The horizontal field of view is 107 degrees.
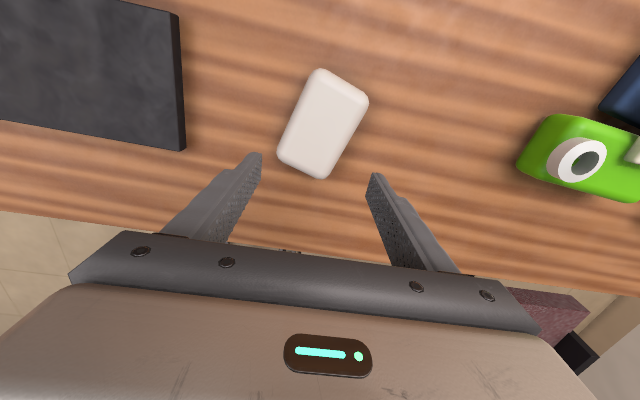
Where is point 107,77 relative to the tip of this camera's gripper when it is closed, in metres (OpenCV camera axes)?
(-0.270, -0.137, 0.101)

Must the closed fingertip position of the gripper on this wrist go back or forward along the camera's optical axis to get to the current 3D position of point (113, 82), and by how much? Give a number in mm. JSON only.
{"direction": "forward", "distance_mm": 104}

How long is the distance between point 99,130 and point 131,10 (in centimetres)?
16.5

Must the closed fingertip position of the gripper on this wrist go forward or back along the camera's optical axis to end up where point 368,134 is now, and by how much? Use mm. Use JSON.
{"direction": "forward", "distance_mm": 158}

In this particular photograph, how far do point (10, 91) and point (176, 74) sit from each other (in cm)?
22.1

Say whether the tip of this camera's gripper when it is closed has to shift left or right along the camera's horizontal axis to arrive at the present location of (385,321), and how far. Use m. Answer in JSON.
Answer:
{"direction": "right", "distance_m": 0.020}

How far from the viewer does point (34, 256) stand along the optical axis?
4.628ft

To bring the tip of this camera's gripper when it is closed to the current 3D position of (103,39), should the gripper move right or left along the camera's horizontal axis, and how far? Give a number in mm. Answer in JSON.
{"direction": "left", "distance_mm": 258}

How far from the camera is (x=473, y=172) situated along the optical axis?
39.5 cm

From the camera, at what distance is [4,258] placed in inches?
55.75

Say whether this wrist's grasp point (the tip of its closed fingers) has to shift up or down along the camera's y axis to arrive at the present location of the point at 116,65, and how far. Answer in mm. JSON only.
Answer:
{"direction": "up", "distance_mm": 149}

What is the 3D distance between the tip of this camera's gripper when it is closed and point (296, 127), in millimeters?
147

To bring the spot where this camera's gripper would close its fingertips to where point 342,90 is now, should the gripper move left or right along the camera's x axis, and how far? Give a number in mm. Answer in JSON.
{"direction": "right", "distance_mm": 32}

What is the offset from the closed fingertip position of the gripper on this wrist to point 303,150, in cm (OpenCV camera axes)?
(-2.0, -5.0, 13.4)

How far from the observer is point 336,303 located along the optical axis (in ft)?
0.211

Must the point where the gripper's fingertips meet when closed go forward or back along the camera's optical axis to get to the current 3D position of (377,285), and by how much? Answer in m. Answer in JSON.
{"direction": "back", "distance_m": 0.134}

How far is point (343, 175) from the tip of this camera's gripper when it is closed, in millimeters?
194

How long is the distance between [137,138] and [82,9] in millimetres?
148

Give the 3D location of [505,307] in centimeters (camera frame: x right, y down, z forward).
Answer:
(5.8, 3.3, 7.4)

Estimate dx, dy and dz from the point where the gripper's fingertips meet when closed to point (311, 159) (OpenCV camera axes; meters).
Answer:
(-0.009, -0.038, 0.141)
